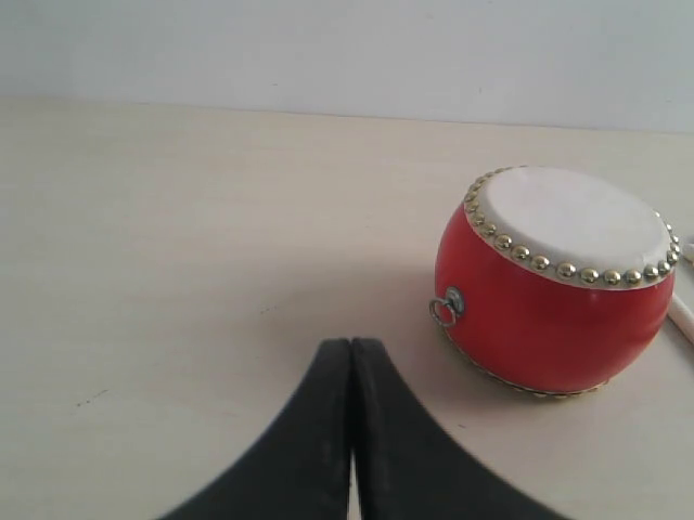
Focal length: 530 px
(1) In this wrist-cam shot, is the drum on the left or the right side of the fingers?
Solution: Right
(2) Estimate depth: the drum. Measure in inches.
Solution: Approximately 11.0 inches
